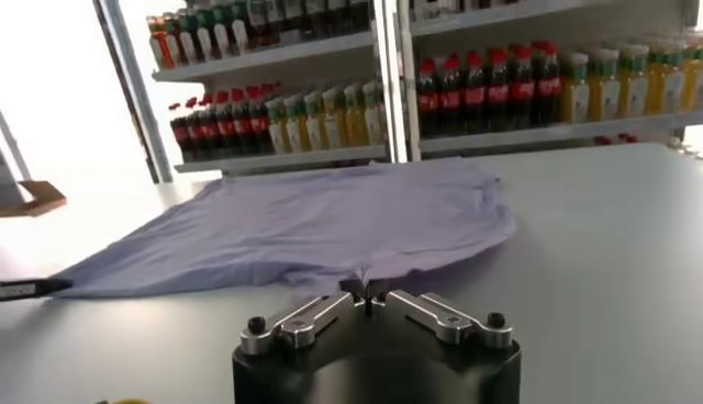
Guess how far point (661, 86) is from the lens. Give it in inches. Reply in plain English.
=> Looks like 39.3 inches.
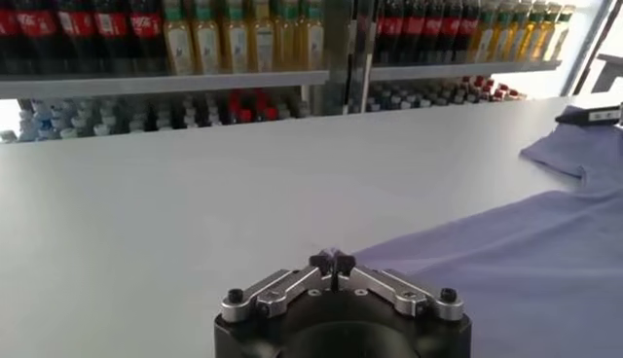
Guess how far point (387, 56) is from the lens. Give it in inches. Reply in plain English.
=> Looks like 40.4 inches.
